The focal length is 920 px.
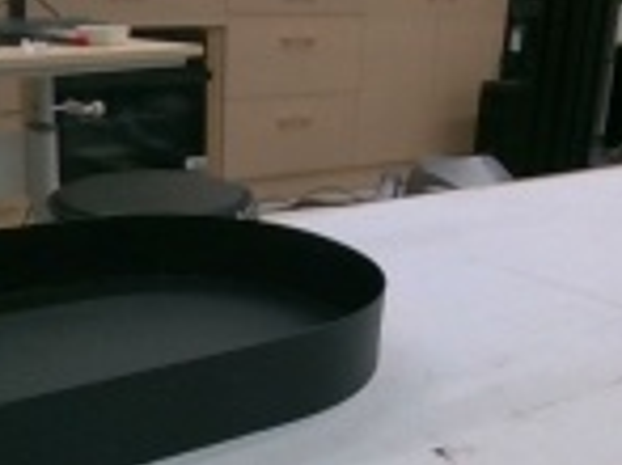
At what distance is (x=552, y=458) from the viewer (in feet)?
0.922

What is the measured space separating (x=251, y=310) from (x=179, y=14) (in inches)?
101.94

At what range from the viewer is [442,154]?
3.696m

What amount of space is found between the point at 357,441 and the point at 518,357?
0.101 metres

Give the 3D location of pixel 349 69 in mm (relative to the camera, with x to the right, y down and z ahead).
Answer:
(124, -567, 3314)

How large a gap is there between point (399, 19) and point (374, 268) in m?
3.139

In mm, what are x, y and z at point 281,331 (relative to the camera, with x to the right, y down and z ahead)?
(-13, 40, 369)

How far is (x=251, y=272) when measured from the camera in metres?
0.411

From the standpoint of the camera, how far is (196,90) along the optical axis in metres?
3.048

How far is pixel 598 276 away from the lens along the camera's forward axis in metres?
0.464

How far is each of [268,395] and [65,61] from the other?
53.76 inches

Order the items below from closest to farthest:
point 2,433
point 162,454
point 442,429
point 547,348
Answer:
point 2,433
point 162,454
point 442,429
point 547,348

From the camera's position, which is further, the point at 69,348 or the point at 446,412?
the point at 69,348

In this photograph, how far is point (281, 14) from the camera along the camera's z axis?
10.119 ft

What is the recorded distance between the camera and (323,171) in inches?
132.84

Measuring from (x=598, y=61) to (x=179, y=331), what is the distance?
1.526m

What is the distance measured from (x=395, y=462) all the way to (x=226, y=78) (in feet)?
9.293

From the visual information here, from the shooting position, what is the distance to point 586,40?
1.750 metres

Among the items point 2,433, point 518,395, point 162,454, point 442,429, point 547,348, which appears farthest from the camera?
point 547,348

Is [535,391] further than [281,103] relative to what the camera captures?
No

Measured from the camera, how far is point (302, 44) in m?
3.164

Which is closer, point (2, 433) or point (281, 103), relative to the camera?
point (2, 433)

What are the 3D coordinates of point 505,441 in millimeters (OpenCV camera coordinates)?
(60, 65, 289)
